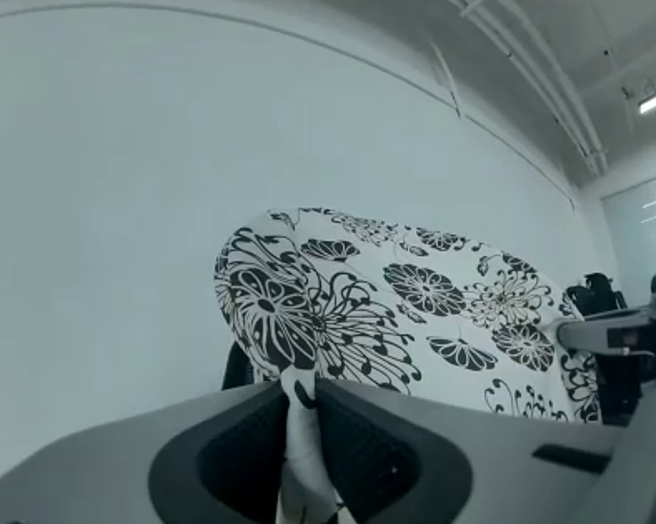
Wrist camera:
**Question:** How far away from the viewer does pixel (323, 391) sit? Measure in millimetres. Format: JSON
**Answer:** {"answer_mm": 91}

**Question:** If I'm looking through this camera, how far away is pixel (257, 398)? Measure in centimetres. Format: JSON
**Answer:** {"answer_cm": 8.3}

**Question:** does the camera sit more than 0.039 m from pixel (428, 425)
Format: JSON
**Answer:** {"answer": true}

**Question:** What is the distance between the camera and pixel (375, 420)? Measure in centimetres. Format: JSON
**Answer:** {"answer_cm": 7.0}

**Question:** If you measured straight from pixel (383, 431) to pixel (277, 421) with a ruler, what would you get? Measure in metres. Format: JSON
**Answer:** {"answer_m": 0.042}

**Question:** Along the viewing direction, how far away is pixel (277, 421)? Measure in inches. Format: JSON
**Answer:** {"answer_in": 3.3}

